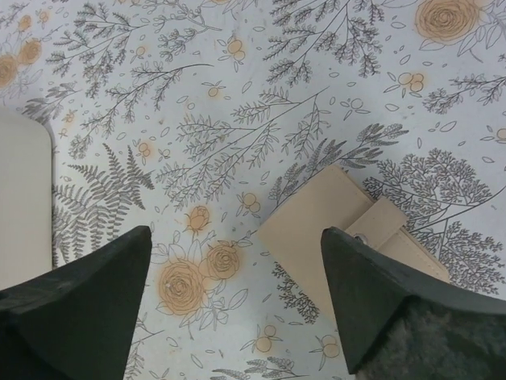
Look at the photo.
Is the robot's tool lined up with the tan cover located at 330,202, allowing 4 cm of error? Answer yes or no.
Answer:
no
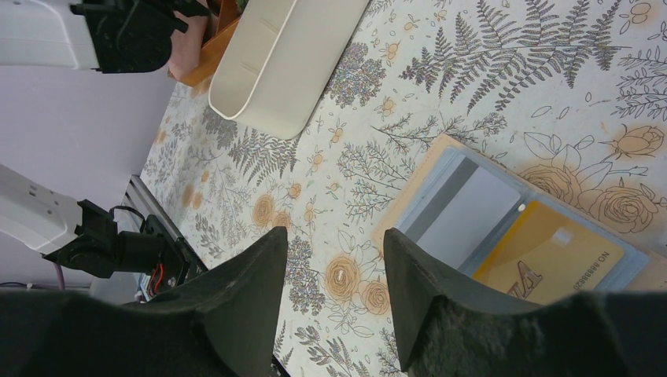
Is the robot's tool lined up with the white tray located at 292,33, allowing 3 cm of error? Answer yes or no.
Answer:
no
